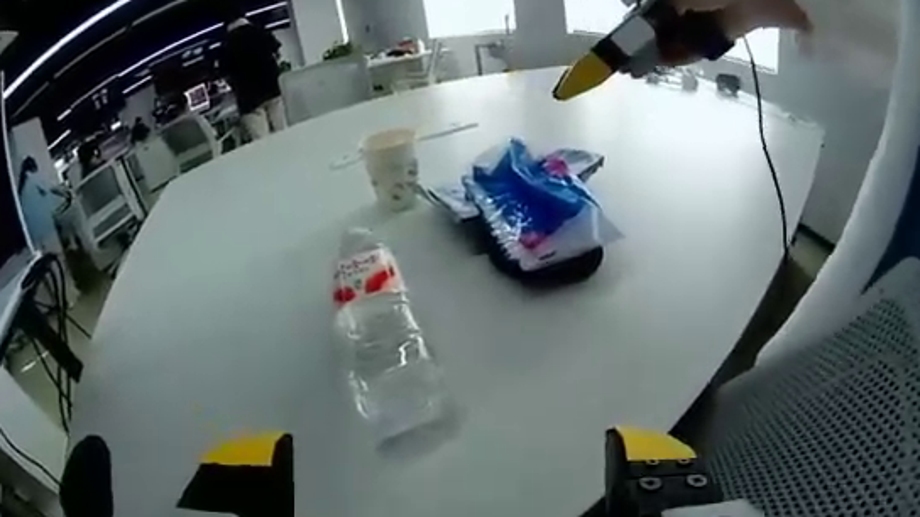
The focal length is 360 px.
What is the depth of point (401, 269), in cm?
31.9
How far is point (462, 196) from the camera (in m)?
0.338
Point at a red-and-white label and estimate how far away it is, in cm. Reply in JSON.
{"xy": [364, 274], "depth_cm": 22.6}
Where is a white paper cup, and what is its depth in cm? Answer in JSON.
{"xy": [391, 159], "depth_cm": 36.0}
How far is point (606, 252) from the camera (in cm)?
30.0
